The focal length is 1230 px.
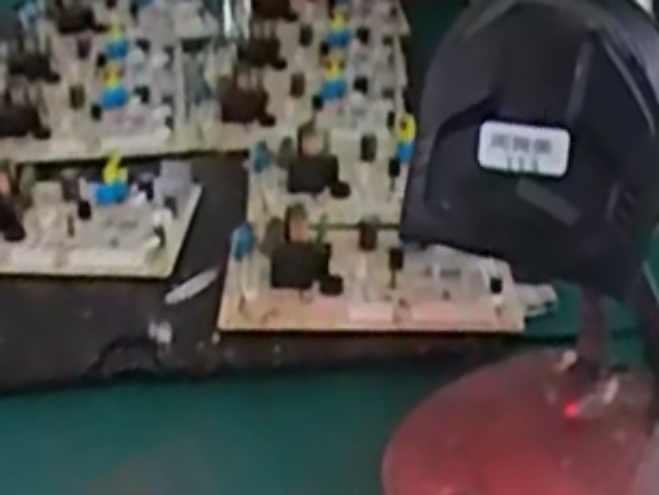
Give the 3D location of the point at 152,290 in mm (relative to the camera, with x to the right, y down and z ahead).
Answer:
(-86, 21, 602)

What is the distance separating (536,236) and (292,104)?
462 mm

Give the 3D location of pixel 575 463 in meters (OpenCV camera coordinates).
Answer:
(0.094, 0.082, 0.472)

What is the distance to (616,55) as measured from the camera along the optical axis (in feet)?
1.103

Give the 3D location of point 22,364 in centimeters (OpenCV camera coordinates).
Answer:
(-13.6, 5.1, 54.8)

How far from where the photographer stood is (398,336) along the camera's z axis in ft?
1.838

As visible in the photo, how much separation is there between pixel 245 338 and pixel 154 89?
11.26 inches

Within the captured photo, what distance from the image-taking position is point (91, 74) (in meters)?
0.823

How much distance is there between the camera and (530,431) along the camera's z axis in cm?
48.9

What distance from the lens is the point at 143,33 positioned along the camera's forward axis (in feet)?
2.898

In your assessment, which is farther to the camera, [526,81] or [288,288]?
[288,288]

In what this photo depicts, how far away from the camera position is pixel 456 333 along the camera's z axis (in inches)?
22.03

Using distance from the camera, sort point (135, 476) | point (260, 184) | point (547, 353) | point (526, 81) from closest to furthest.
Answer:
point (526, 81) < point (135, 476) < point (547, 353) < point (260, 184)

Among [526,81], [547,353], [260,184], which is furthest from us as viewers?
[260,184]

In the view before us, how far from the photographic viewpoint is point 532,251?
1.170ft

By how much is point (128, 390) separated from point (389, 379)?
11.3cm

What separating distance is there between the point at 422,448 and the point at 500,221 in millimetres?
152

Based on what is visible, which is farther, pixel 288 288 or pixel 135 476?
pixel 288 288

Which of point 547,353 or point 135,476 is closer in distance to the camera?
point 135,476

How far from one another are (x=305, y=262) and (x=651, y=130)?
0.932ft

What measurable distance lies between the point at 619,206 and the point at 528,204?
26 millimetres

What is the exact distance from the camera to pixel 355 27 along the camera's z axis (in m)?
0.888

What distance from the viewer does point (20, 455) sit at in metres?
0.506
